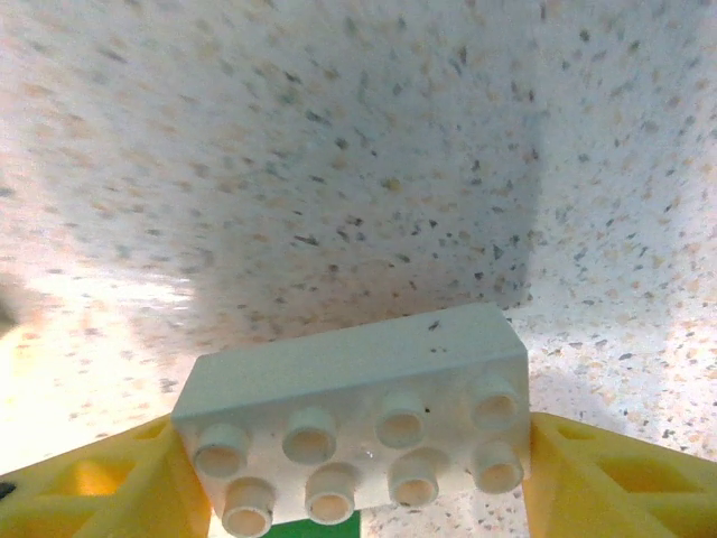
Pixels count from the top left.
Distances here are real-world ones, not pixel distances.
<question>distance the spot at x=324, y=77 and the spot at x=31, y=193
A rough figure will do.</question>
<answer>approximately 7 centimetres</answer>
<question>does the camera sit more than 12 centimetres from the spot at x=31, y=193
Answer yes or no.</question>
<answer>no</answer>
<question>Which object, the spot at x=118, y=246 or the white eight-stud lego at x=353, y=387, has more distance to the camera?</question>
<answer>the spot at x=118, y=246</answer>
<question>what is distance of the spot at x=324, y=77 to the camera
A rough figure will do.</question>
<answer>approximately 9 centimetres</answer>
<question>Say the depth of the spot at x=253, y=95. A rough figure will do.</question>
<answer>approximately 9 centimetres</answer>
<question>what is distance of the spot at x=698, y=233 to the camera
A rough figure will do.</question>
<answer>approximately 10 centimetres</answer>
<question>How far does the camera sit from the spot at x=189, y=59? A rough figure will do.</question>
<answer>approximately 8 centimetres</answer>
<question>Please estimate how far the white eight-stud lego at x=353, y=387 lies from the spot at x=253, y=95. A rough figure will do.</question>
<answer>approximately 6 centimetres</answer>
